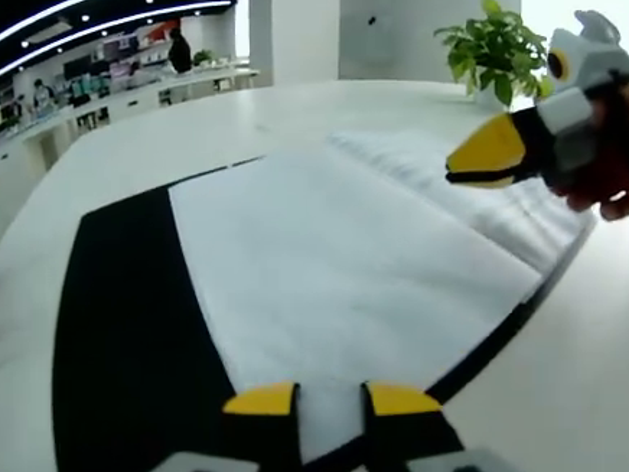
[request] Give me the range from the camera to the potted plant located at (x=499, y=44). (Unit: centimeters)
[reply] 63.1
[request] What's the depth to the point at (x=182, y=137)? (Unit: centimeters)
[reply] 48.0
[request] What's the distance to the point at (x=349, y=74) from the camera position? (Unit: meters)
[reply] 3.377
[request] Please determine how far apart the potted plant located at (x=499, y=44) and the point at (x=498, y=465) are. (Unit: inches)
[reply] 38.7
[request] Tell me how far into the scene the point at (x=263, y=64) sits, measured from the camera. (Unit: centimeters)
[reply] 256.9
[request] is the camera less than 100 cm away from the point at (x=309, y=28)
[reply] No.
